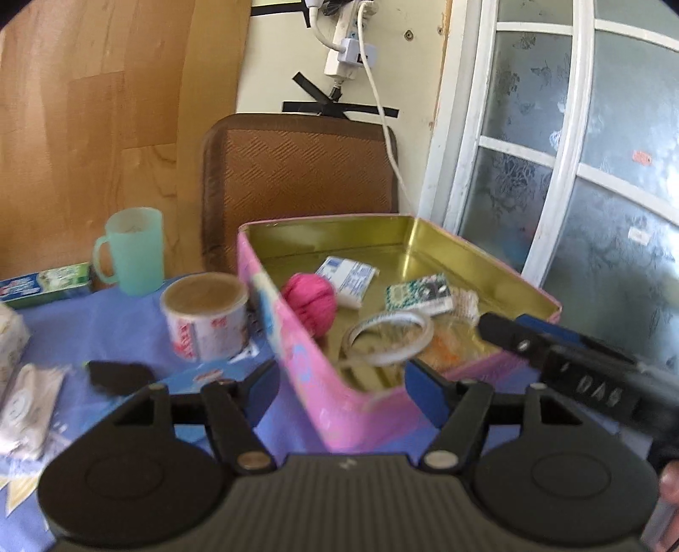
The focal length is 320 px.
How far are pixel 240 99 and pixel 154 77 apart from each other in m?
0.14

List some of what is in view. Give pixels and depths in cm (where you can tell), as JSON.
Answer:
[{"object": "green mug", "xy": [132, 251], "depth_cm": 32.5}, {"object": "tape ring", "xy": [388, 336]}, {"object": "patterned packet", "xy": [418, 293], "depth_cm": 35.5}, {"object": "lidded paper tub", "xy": [206, 314], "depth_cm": 25.3}, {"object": "pink yarn ball", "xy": [310, 302], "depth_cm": 29.6}, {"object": "pink tin box", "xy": [293, 340], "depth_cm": 23.4}]

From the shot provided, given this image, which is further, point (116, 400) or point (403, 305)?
point (403, 305)

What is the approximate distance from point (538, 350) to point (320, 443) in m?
0.16

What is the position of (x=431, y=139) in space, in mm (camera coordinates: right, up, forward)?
(182, 329, 610)

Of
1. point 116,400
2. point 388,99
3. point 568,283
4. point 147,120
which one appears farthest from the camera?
point 388,99

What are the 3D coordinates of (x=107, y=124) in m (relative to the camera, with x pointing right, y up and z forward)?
(-0.337, 0.235, 0.300)

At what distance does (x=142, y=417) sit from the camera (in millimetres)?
74

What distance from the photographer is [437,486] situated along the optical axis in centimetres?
5.0

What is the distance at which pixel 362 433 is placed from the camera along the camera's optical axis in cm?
19.5

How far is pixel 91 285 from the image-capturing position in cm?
34.0

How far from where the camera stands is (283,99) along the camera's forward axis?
42.9 cm

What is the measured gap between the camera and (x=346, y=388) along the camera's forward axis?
0.18m

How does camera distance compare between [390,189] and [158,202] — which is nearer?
[158,202]

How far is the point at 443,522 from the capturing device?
4.1 centimetres

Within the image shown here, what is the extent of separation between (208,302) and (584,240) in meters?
0.53

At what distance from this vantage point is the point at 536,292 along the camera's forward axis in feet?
1.14

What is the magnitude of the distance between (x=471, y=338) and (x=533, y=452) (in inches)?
11.05
